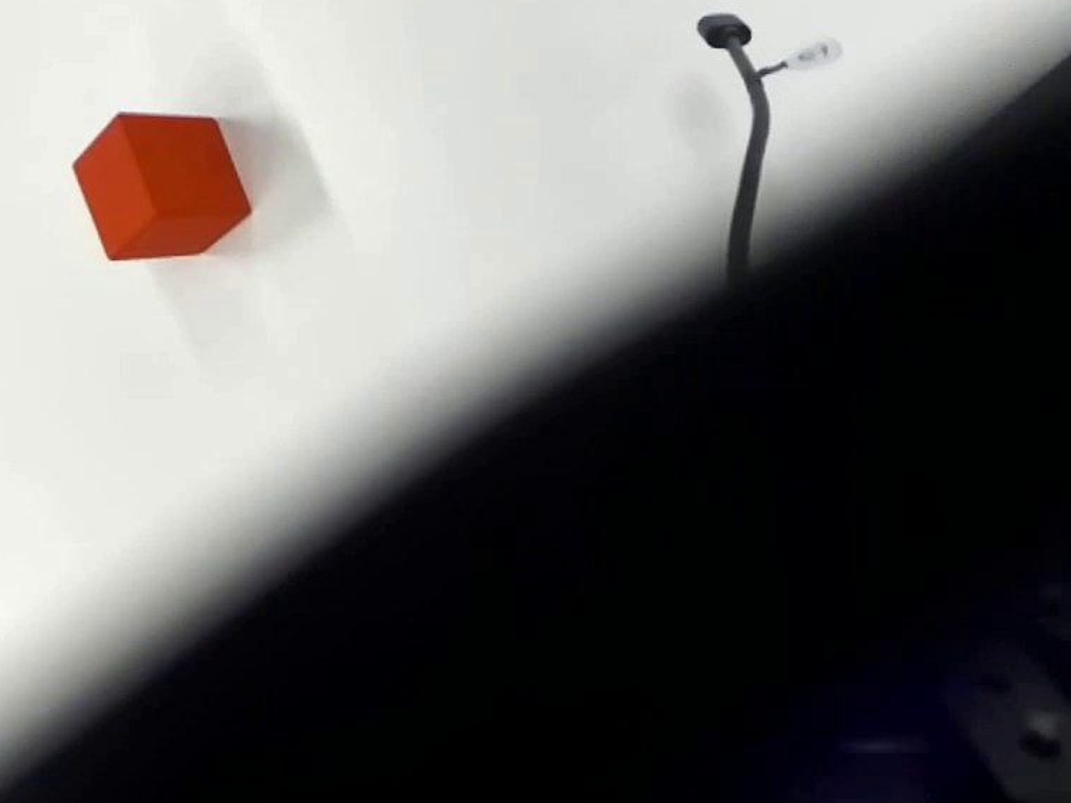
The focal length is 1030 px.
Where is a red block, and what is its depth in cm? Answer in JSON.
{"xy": [164, 189], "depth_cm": 46.7}
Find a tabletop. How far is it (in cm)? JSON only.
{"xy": [66, 486], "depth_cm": 68.4}
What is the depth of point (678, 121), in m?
0.346
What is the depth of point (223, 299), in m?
0.523
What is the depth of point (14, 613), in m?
0.786
